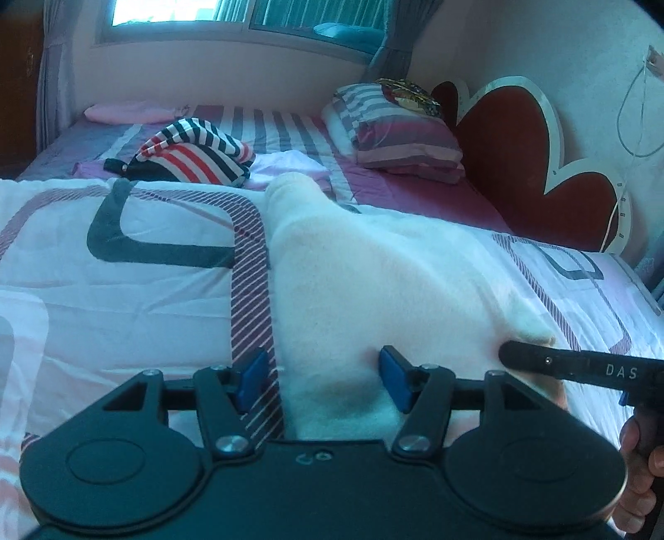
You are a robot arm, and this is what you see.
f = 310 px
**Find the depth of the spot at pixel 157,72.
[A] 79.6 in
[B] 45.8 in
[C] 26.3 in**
B

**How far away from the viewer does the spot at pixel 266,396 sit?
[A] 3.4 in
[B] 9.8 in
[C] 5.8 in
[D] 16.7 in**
C

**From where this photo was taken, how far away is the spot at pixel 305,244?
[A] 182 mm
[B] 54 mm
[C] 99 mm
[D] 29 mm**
A

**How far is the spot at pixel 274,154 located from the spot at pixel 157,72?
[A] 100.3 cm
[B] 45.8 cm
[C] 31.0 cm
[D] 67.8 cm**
A

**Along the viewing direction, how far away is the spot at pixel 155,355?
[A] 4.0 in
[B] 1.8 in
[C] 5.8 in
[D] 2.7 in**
C

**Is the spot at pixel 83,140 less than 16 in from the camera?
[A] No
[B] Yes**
A

